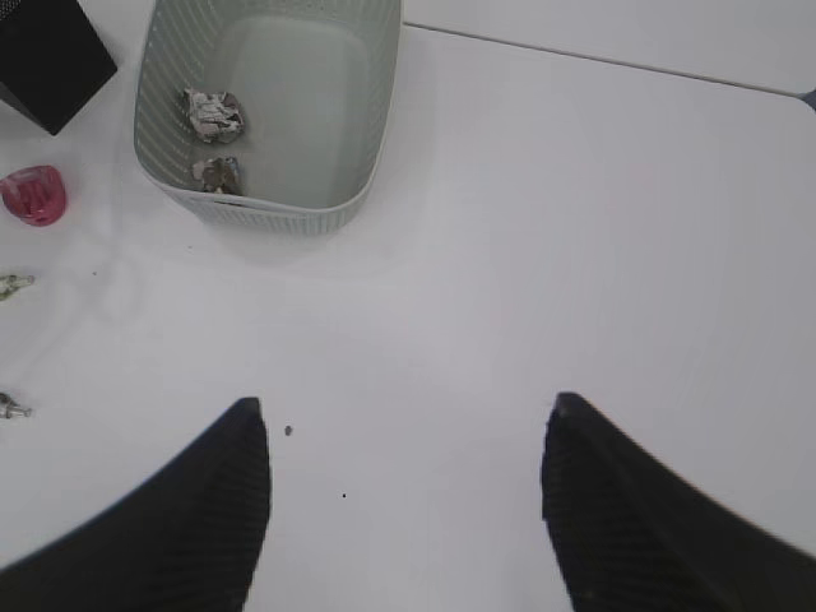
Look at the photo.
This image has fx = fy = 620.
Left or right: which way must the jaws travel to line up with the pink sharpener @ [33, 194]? Left.
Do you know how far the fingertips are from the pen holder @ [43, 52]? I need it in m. Approximately 0.411 metres.
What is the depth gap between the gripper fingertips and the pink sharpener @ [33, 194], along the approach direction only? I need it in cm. Approximately 33.3 centimetres.
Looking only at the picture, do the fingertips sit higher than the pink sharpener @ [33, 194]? No.
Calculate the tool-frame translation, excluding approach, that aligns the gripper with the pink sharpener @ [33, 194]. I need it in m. Left by 0.252 metres, down by 0.054 metres.
